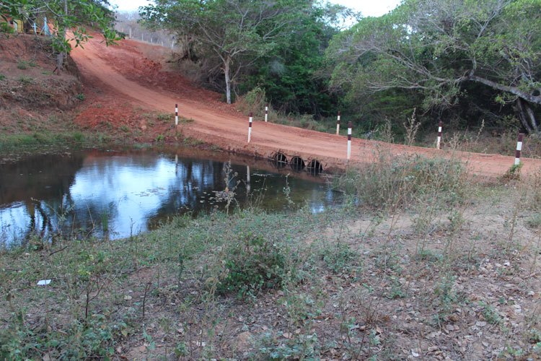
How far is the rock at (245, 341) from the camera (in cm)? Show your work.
Opposite edges: (244, 331), (244, 350)
Physical span: about 14.1 cm
Span in the image = 350 - 331 = 19 px
Focal length: about 410 px
Distance = focal length * physical span / span in the image = 410 * 14.1 / 19 = 304.3 cm
